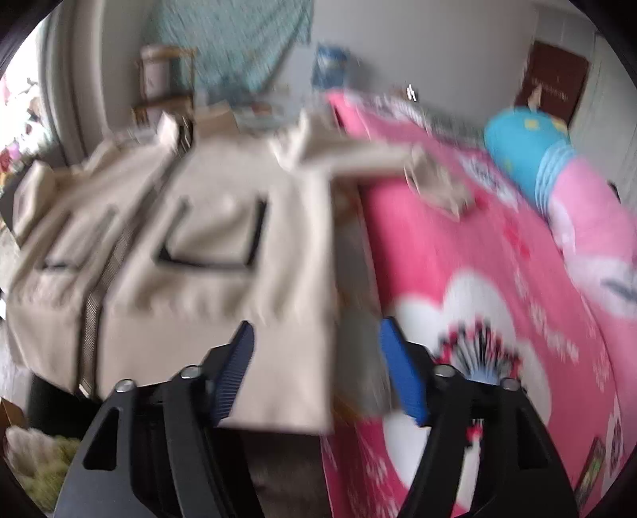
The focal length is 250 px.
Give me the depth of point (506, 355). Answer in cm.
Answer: 18.3 cm
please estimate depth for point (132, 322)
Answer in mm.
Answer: 175 mm
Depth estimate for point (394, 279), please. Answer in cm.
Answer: 26.3 cm
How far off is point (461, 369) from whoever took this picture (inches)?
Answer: 7.1 in
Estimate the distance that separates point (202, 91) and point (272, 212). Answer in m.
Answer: 1.948 m
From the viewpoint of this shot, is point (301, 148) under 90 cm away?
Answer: Yep
